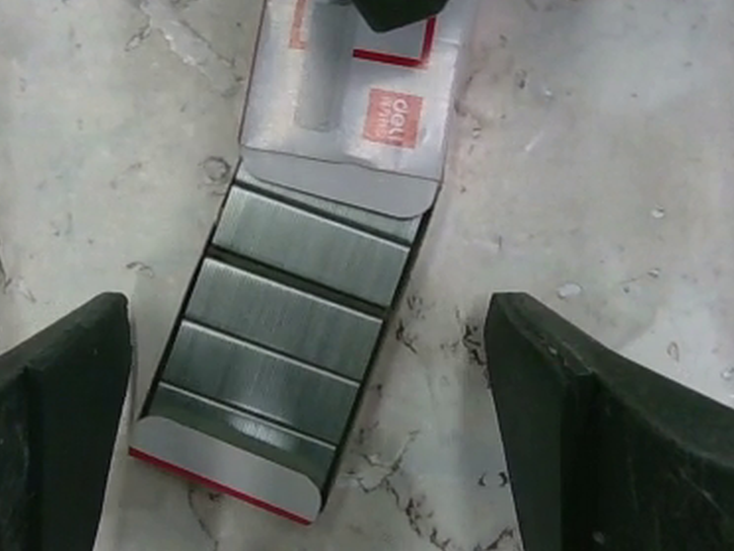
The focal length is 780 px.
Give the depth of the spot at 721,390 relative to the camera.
158 millimetres
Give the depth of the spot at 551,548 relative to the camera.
110 millimetres
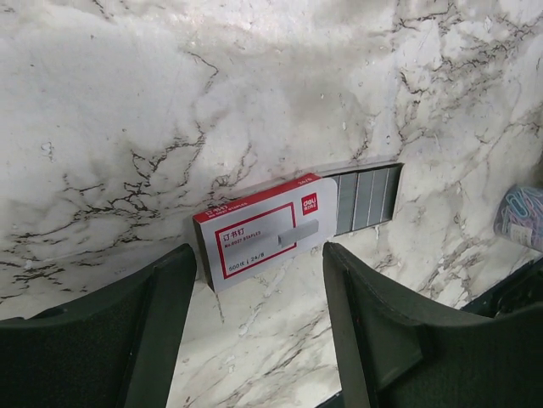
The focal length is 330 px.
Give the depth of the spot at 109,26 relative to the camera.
111 millimetres
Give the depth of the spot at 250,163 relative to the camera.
158 millimetres
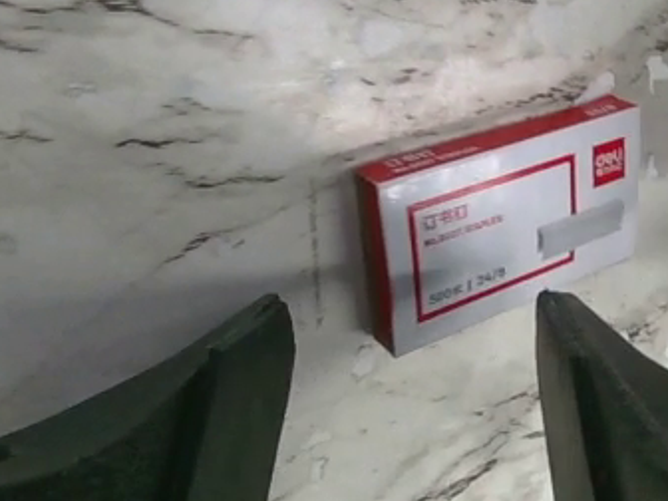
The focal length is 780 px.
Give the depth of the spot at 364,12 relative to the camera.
141 millimetres
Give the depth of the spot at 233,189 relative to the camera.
144 millimetres
